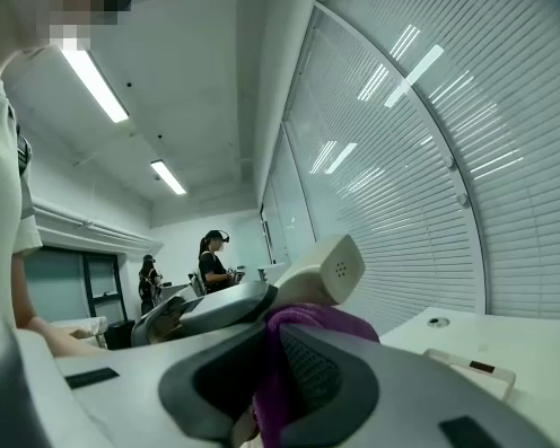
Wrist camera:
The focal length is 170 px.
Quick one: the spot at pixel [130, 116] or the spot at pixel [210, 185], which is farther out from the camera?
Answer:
spot at pixel [210, 185]
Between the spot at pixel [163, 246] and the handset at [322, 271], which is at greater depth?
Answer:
spot at pixel [163, 246]
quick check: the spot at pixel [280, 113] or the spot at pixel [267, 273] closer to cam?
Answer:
spot at pixel [280, 113]
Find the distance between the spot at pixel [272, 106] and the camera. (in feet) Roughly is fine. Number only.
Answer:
6
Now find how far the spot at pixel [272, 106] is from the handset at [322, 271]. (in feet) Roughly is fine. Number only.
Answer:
7
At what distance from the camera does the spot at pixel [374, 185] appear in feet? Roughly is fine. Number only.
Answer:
2
